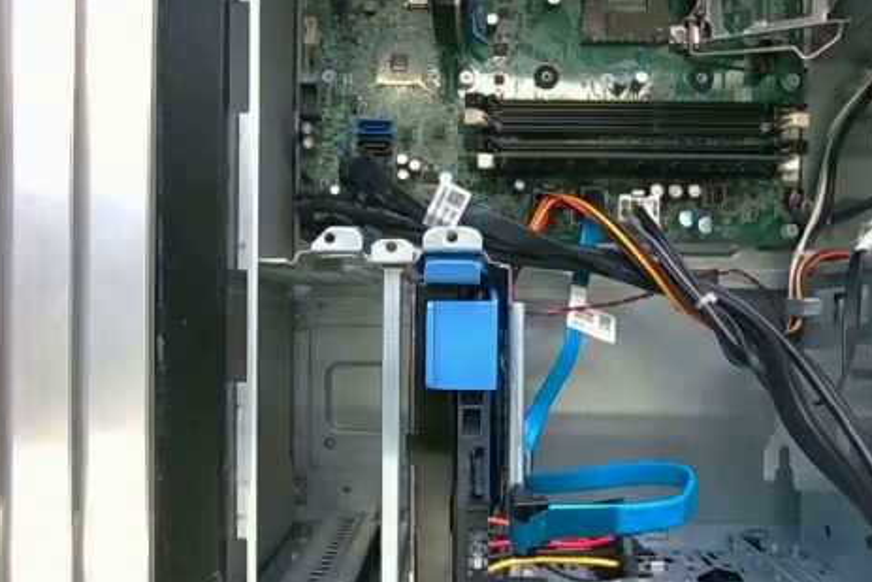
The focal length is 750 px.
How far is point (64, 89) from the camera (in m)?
0.38
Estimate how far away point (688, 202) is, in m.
0.36
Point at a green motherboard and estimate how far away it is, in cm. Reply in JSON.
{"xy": [609, 32], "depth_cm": 35.9}
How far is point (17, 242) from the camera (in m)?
0.38
